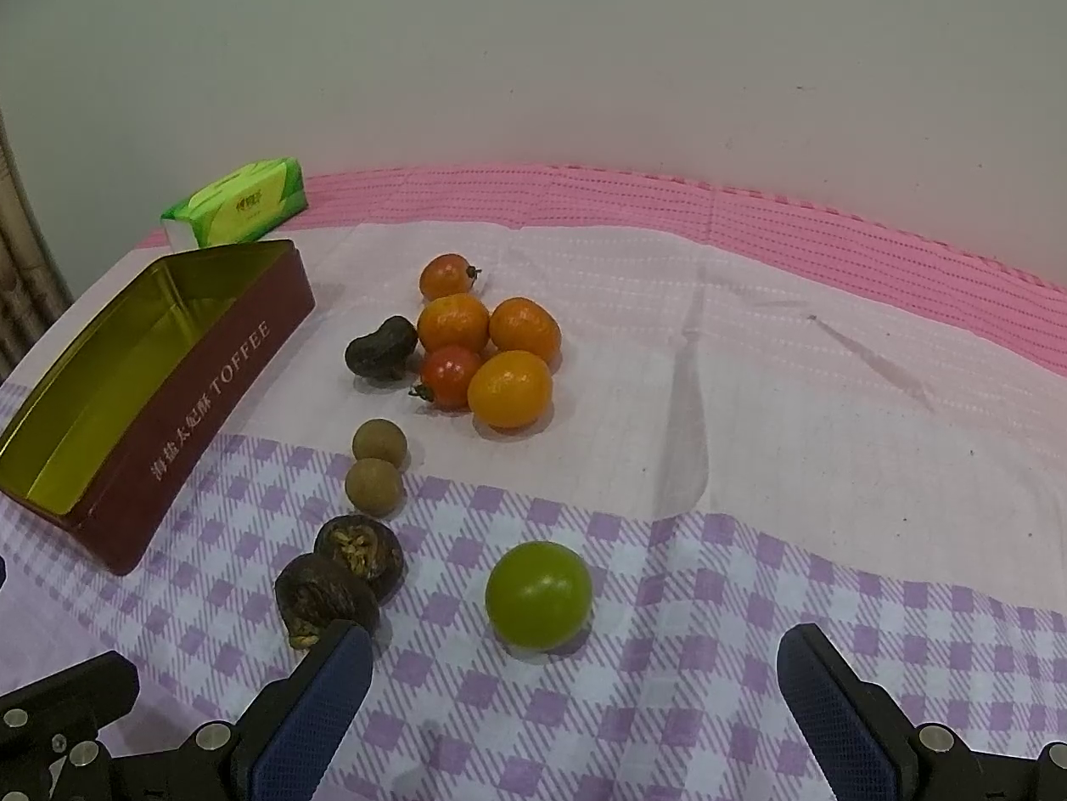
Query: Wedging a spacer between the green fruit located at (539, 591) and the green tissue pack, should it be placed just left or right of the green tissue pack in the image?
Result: Right.
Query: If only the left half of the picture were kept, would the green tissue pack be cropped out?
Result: No.
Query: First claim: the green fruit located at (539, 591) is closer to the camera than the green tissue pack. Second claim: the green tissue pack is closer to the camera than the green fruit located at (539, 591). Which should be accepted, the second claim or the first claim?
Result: The first claim.
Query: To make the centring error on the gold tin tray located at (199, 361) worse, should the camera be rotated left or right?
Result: Right.
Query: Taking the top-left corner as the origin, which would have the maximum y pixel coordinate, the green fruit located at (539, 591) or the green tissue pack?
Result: The green fruit.
